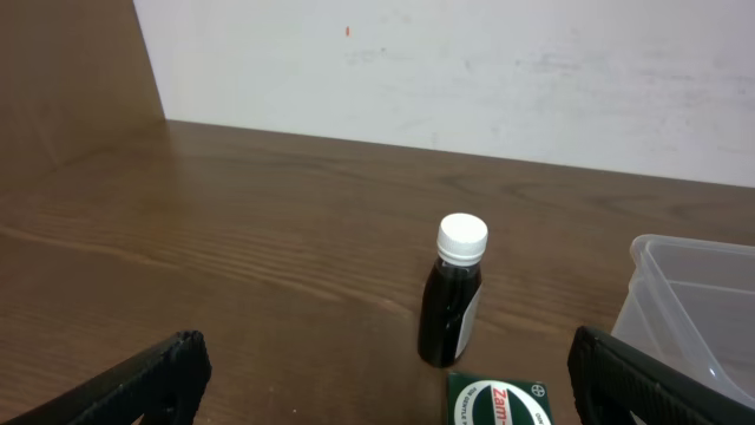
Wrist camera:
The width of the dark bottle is 34 mm.
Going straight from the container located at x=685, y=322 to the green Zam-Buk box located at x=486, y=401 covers 114 mm.
